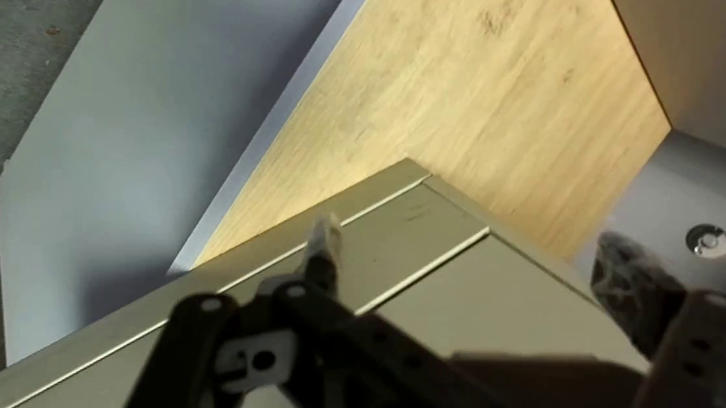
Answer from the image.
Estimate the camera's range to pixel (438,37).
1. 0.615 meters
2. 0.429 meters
2.
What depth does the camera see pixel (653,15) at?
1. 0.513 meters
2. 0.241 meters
1.
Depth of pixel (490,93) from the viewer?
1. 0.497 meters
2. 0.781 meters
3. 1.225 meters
1.
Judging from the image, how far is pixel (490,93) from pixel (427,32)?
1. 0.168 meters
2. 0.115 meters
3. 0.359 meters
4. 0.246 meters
2.
